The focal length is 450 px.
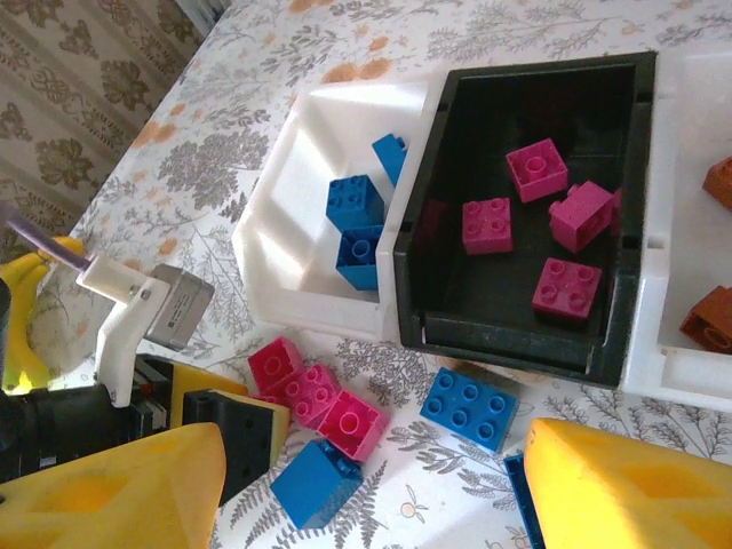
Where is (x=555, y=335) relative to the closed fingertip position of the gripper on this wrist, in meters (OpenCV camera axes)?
(0.095, -0.004, 0.138)

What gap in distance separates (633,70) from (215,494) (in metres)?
0.287

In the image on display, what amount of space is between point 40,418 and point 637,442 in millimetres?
241

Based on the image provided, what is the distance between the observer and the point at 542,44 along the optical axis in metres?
0.384

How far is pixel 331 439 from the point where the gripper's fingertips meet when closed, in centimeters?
19.4

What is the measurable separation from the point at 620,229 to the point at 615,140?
115 millimetres

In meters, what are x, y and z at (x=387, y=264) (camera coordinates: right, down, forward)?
(0.010, -0.005, 0.256)

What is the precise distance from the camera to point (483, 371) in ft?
0.925

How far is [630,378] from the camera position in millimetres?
216

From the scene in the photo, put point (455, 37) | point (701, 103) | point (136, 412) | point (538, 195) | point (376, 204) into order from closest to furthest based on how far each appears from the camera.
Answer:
point (136, 412) < point (701, 103) < point (538, 195) < point (376, 204) < point (455, 37)

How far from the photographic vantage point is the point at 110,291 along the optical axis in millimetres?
229

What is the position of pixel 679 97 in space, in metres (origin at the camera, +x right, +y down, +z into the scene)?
(0.160, -0.091, 0.227)

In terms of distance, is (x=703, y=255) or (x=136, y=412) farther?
(x=703, y=255)

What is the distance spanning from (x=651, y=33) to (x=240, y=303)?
15.59 inches

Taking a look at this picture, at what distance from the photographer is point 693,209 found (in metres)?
0.272

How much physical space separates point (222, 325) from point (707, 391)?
33.2 centimetres

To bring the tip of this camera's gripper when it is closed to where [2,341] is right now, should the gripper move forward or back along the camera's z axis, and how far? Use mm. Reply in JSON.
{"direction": "forward", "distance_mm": 78}

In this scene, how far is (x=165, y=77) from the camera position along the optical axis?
26.71 inches

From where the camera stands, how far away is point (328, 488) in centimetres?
25.3

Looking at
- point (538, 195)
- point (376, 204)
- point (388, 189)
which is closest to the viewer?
point (538, 195)

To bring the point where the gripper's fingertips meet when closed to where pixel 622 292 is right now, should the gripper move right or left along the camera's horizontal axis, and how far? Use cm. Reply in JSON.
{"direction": "right", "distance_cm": 11.4}

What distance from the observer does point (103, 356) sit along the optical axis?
0.228m

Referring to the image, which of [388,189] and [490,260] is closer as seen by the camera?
[490,260]

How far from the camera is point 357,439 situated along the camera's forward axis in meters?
0.274

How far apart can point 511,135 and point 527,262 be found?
0.310ft

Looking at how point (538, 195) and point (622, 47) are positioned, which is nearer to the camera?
point (538, 195)

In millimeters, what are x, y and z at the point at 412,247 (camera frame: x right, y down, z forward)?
(24, -15, 252)
